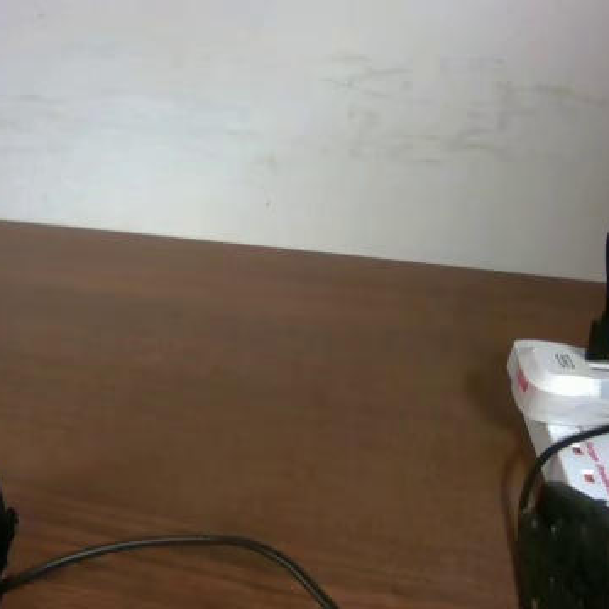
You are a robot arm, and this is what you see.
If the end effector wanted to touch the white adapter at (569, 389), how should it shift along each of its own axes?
179 millimetres to the right, 115 millimetres down and 210 millimetres forward
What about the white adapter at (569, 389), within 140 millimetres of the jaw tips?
no
